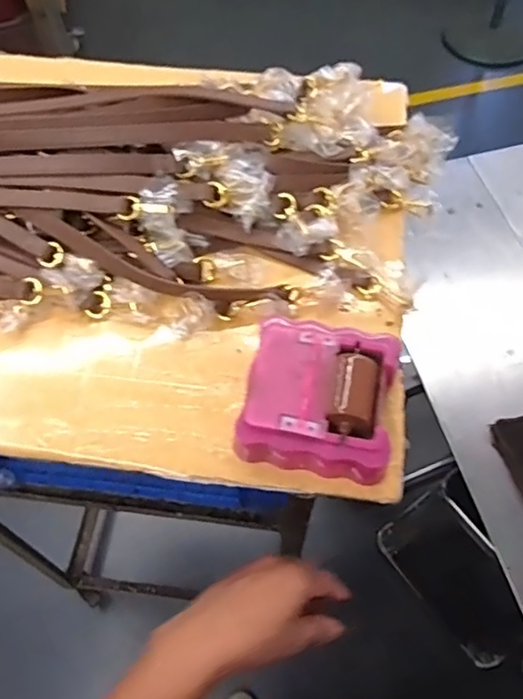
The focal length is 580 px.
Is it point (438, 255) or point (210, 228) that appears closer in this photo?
point (210, 228)

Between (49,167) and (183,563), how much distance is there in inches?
43.84

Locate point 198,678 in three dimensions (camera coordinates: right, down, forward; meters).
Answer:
(-0.041, 0.211, 0.368)

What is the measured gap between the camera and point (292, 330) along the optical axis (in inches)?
17.42

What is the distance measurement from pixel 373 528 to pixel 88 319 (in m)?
1.109

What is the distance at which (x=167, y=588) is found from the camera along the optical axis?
1.354 metres

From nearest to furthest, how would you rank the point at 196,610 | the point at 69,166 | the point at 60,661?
the point at 196,610 < the point at 69,166 < the point at 60,661

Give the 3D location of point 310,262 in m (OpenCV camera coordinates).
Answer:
(0.042, -0.075, 0.509)

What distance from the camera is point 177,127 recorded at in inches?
20.05

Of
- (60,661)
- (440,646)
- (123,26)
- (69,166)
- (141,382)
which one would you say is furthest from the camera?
(123,26)

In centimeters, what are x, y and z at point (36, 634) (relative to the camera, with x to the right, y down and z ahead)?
(-64.4, 81.5, 163.0)

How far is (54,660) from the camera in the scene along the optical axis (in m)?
1.620

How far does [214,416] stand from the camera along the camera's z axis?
1.440 feet

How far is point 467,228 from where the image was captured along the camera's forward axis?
818 mm

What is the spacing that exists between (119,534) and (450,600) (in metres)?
0.797

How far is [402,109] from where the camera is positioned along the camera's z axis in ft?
2.058

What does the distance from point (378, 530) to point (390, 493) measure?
106.3 centimetres

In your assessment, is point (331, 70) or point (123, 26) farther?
point (123, 26)

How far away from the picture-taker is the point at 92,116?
521 millimetres

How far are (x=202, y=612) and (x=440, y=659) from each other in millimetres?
1061

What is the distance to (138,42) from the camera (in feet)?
8.435

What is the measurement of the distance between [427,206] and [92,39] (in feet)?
7.868

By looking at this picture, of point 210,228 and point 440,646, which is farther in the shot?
point 440,646
